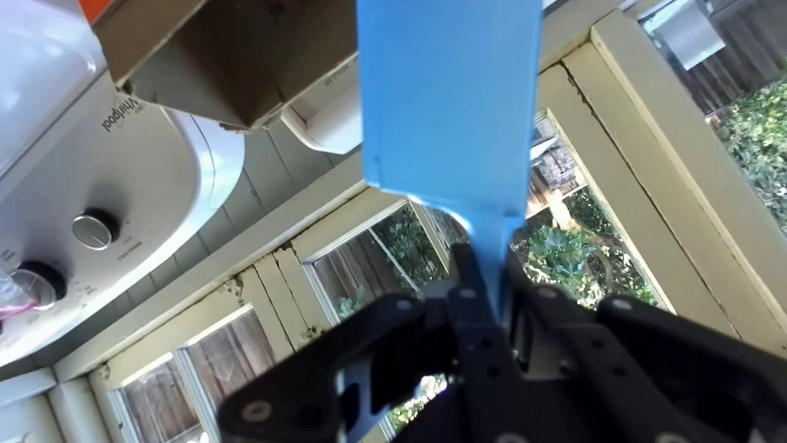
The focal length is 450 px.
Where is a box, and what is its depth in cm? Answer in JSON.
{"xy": [219, 59], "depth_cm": 30.3}
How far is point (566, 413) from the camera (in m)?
0.085
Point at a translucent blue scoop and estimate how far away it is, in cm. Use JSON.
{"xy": [446, 50], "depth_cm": 13.9}
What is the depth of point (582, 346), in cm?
9.6
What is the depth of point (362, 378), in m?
0.102
